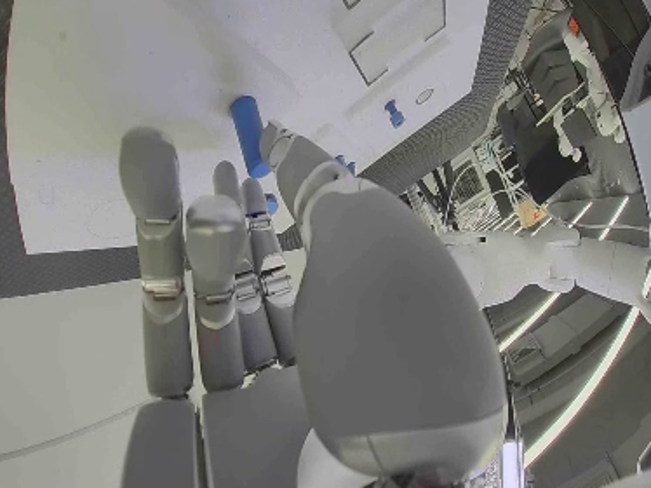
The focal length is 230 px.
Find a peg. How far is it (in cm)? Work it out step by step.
Pixel: (248, 136)
Edge pixels: (240, 96), (260, 177)
Size in pixels = √((260 − 240)² + (177 − 96)²) = 83 px
Real size ≈ 4.7 cm
Depth = focal length × real size / size in pixels = 230 × 4.7 / 83 = 13.0 cm
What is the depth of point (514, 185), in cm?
227.6
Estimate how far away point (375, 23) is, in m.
0.123
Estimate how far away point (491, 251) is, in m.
0.333
